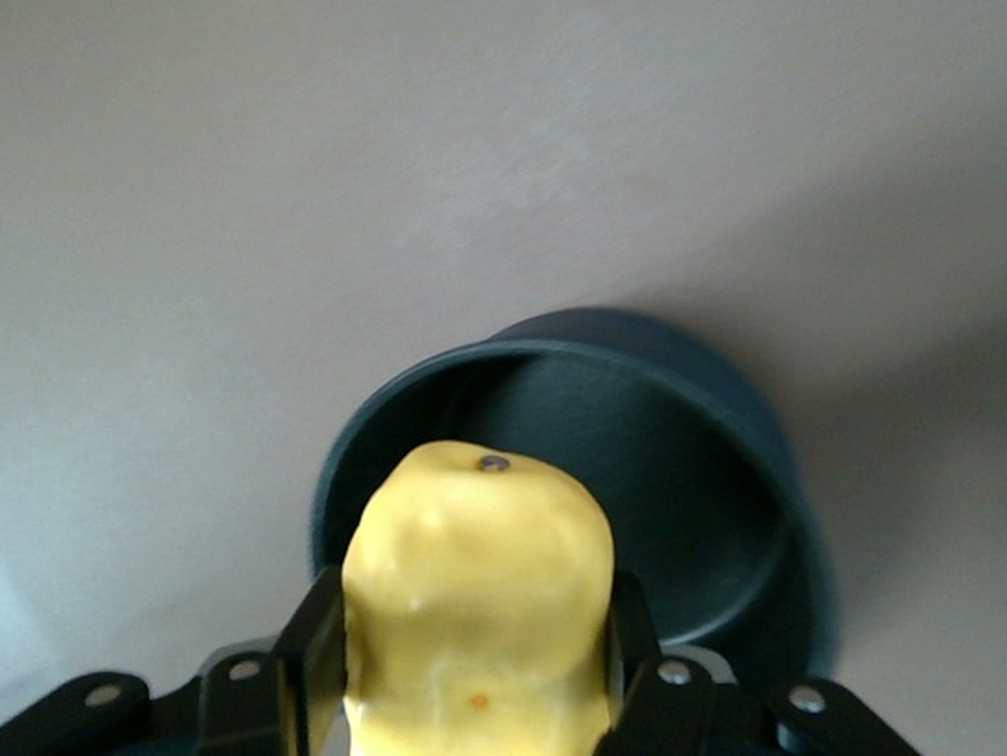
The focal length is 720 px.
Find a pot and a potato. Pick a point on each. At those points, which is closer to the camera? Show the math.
Pot: at (676, 472), depth ≈ 28.8 cm
Potato: at (471, 611), depth ≈ 13.4 cm
Comparison: 13.4 < 28.8
Answer: potato
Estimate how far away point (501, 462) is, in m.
0.15
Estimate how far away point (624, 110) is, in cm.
26.5
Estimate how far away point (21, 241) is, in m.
0.36
